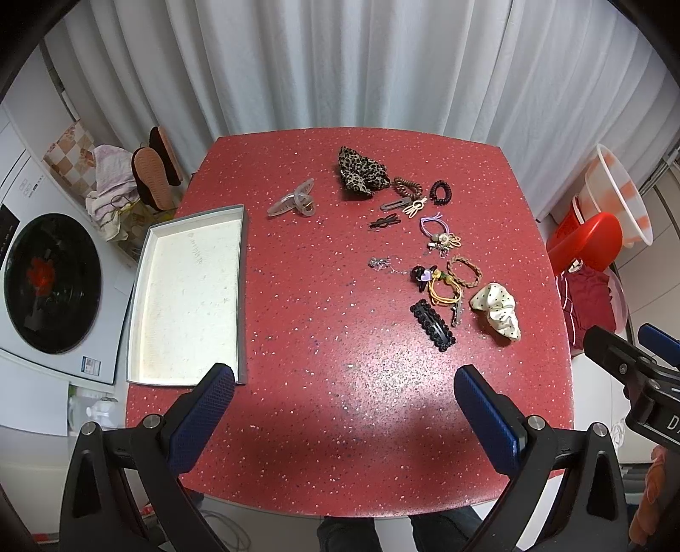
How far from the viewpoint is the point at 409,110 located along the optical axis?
664 mm

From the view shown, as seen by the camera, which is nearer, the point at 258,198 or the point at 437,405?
the point at 437,405

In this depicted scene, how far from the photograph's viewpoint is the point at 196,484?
25.7 centimetres

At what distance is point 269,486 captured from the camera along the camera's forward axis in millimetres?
266

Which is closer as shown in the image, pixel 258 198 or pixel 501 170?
pixel 258 198

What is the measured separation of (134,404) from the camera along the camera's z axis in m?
0.299

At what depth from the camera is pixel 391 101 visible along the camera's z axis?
2.003ft

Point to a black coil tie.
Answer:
(441,192)

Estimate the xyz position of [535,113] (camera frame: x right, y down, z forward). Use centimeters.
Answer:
(64.0, -59.0, 54.0)

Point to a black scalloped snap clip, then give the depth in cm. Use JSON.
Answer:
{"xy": [434, 325], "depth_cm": 34.8}

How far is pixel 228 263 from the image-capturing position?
393mm

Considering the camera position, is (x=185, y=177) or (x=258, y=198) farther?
(x=185, y=177)

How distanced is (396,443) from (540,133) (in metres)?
1.024

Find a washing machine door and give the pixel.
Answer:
(51,283)

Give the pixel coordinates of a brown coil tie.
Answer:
(407, 187)

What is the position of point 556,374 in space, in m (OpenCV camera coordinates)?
(0.355, 0.139, 0.314)

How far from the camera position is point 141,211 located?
91.9cm

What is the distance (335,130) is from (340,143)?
0.058m

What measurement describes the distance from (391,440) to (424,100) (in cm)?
85.7

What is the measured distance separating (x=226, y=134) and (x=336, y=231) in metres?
0.689

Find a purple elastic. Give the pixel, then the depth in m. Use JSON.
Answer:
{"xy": [434, 225], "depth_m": 0.422}

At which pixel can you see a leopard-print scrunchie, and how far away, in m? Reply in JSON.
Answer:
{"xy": [361, 172], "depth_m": 0.429}

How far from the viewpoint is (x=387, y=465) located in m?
0.279
